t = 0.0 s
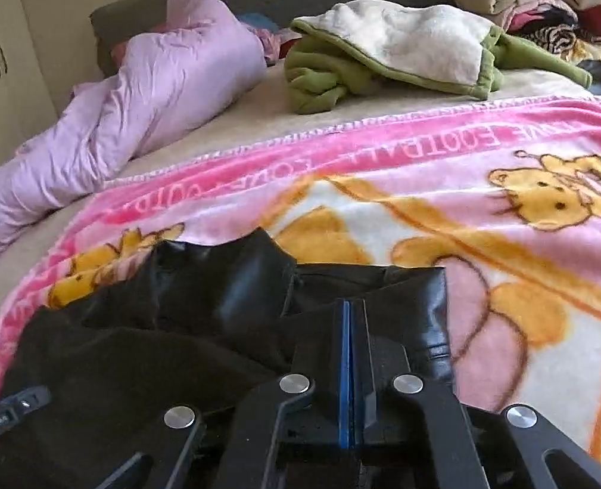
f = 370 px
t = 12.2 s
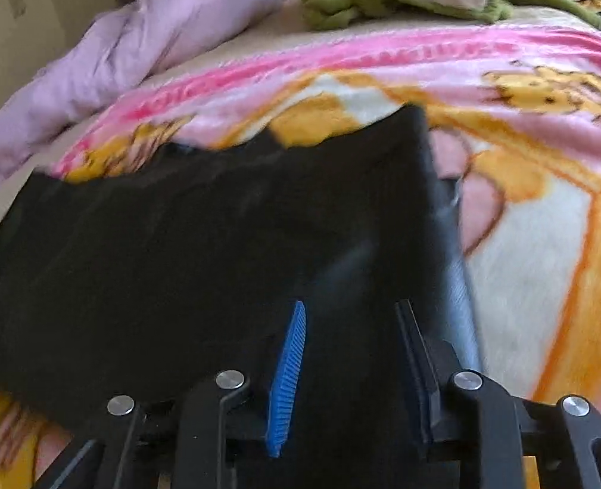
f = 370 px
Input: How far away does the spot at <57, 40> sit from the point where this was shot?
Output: 2004 mm
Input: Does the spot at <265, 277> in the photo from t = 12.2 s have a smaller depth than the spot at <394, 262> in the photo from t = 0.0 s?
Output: Yes
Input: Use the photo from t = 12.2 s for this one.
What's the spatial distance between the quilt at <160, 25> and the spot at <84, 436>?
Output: 913 mm
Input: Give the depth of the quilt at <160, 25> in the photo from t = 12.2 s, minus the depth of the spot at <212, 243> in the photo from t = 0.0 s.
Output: 294 mm
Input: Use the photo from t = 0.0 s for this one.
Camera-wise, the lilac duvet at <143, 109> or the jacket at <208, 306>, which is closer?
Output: The jacket
